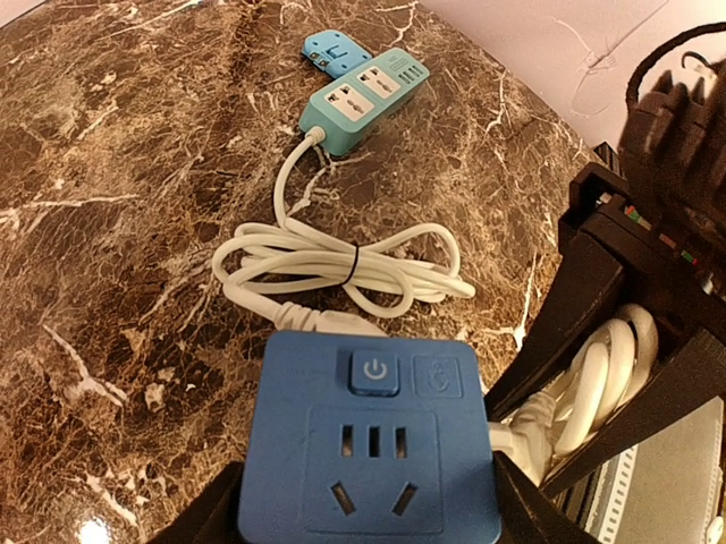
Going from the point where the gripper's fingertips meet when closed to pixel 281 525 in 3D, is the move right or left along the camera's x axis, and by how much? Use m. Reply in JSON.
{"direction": "left", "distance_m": 0.017}

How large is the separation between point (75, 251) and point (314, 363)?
0.664 feet

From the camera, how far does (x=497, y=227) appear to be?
0.360 metres

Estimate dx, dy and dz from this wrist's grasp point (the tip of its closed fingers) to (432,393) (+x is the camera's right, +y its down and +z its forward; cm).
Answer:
(1.8, -2.4, 0.2)

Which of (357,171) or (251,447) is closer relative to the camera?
(251,447)

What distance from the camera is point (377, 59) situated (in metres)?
0.332

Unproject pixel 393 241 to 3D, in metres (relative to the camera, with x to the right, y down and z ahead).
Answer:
(0.027, -0.022, 0.264)

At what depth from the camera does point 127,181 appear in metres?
0.234

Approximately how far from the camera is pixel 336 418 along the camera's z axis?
0.087 m

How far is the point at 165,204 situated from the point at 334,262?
0.123 metres

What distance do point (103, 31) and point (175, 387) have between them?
1.083 feet

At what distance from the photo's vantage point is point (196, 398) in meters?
0.208

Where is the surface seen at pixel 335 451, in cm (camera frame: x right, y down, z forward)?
(-0.4, 4.0, 8.1)

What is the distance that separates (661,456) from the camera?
35.8 cm

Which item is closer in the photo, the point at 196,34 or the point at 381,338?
the point at 381,338

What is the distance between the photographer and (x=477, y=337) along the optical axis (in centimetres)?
30.2

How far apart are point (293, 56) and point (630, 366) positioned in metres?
0.373

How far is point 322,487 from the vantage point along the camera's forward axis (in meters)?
0.075

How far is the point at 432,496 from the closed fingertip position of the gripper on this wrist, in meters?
0.023

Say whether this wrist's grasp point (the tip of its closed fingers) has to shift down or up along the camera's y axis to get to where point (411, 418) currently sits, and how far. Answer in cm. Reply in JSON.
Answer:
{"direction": "up", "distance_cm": 1.9}

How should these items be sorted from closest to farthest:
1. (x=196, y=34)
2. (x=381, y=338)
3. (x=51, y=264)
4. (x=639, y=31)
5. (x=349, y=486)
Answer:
(x=349, y=486)
(x=381, y=338)
(x=51, y=264)
(x=196, y=34)
(x=639, y=31)

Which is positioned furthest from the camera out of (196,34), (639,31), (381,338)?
(639,31)

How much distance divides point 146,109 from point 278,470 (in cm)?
29.0

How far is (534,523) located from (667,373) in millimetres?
60

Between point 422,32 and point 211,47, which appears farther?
point 422,32

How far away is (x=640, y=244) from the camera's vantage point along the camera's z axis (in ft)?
0.324

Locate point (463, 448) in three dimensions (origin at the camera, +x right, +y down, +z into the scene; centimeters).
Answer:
(2.6, 4.1, 8.4)
